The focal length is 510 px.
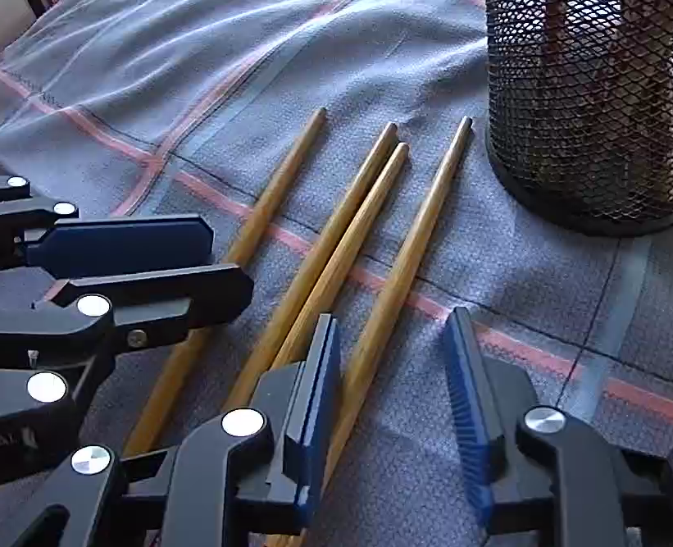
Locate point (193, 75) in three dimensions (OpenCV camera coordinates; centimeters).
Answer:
(-7.0, -9.1, 21.9)

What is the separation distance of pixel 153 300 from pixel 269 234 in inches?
1.93

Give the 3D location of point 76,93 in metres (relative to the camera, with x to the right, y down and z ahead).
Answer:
(-0.152, -0.097, 0.248)

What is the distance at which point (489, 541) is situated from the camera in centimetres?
9.9

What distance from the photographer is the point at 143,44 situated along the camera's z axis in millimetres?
254

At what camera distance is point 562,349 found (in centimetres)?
11.7

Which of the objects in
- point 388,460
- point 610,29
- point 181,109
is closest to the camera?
point 610,29

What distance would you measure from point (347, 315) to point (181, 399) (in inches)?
2.11

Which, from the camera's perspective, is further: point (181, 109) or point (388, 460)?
point (181, 109)

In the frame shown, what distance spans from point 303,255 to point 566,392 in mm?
84

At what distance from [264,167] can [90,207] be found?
0.256ft

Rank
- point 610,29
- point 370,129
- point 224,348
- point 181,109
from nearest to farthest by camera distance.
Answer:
point 610,29
point 224,348
point 370,129
point 181,109

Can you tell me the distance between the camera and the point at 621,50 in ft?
0.280

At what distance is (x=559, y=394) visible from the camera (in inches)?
4.39

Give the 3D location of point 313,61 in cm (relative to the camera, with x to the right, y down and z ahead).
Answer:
(-1.1, -8.9, 20.1)

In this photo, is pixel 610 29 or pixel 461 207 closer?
pixel 610 29

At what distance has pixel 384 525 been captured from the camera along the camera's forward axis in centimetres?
10.7

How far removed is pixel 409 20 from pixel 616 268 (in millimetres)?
146

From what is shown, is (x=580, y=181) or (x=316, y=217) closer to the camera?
(x=580, y=181)

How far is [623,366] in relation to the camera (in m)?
0.109

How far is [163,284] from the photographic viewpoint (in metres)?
0.124

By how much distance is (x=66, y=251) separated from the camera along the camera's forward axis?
0.429 feet

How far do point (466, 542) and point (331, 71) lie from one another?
17.6cm
